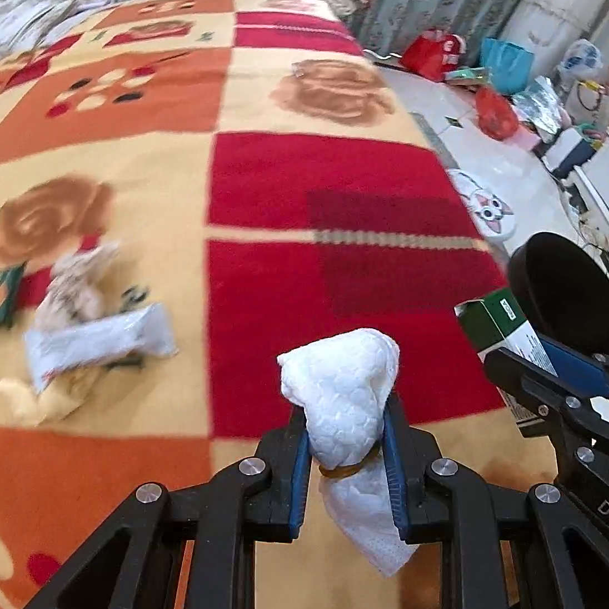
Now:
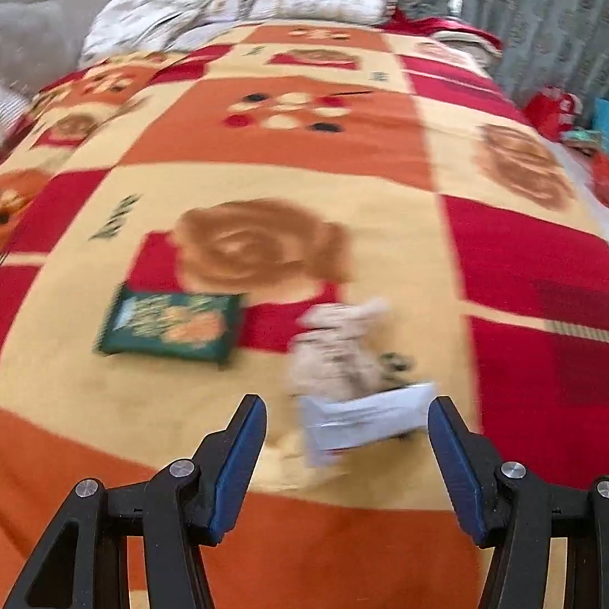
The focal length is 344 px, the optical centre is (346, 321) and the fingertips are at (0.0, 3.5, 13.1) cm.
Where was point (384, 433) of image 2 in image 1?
[87, 356]
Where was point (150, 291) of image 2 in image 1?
out of view
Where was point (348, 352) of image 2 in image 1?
[69, 291]
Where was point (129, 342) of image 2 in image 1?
out of view
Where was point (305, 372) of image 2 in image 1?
[40, 314]
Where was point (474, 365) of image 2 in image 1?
[207, 286]
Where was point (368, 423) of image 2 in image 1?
[71, 347]
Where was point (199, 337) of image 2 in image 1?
out of view
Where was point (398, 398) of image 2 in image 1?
[104, 323]
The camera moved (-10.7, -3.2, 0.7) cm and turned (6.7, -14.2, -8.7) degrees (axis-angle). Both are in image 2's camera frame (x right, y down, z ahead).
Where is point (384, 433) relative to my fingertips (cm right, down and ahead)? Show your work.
Same point in image 1: (87, 356)
Lens distortion: too large to triangulate
Estimated depth ≈ 14.7 cm
Right of the camera ≈ 1.7 cm
Down from the camera ≈ 5.0 cm
Offset = (right, down, depth) − fingertips = (1.7, 5.0, 14.7) − (0.0, 3.5, 13.1) = (1.7, 1.5, 1.6) cm
Between the fingers? no
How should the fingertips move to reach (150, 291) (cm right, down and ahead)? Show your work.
Same point in image 1: out of view, so can't triangulate
Estimated depth ≈ 19.1 cm
Right of the camera ≈ -12.4 cm
Down from the camera ≈ -1.9 cm
Offset = (right, down, depth) − fingertips = (-12.4, -1.9, 19.1) − (0.0, 3.5, 13.1) = (-12.4, -5.4, 6.0) cm
Between the fingers? no
